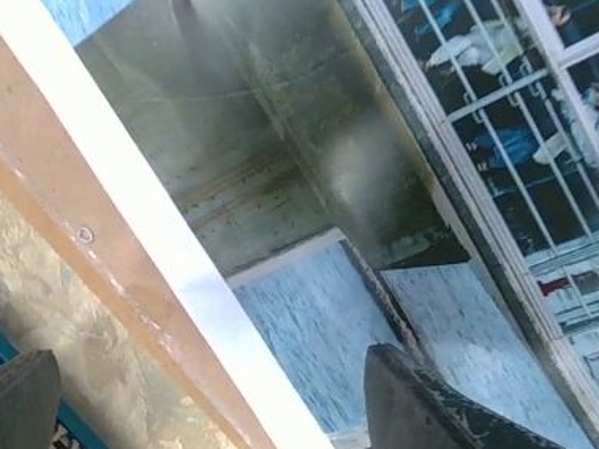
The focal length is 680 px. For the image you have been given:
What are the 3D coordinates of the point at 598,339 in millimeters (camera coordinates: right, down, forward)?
(62, 24, 145)

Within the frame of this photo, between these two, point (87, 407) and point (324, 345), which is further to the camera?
point (87, 407)

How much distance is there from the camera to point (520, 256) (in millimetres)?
144

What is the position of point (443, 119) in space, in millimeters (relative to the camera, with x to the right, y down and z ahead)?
(28, -21, 138)

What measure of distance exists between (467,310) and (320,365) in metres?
0.040

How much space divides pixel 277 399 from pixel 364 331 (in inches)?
1.31

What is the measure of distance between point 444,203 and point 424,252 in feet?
0.040

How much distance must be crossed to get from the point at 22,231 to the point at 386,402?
0.375 feet

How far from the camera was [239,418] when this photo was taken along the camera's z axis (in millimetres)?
186

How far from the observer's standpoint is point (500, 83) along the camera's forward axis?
0.132m

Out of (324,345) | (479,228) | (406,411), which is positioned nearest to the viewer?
(406,411)

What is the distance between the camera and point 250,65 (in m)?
0.146

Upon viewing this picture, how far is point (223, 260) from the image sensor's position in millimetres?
167

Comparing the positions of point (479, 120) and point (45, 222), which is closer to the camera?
point (479, 120)

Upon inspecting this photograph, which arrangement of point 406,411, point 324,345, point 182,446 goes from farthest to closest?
point 182,446
point 324,345
point 406,411

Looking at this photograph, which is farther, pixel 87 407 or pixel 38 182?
pixel 87 407

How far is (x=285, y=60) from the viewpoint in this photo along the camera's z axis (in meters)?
0.144

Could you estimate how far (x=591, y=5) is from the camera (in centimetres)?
12.2

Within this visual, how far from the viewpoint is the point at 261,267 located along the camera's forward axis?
0.540 ft

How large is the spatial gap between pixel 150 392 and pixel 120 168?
2.75 inches

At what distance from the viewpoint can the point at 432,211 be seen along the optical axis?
0.479ft

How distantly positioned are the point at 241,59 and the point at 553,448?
0.318ft

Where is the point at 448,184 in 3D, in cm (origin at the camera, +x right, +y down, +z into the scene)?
(3.0, -0.8, 14.3)
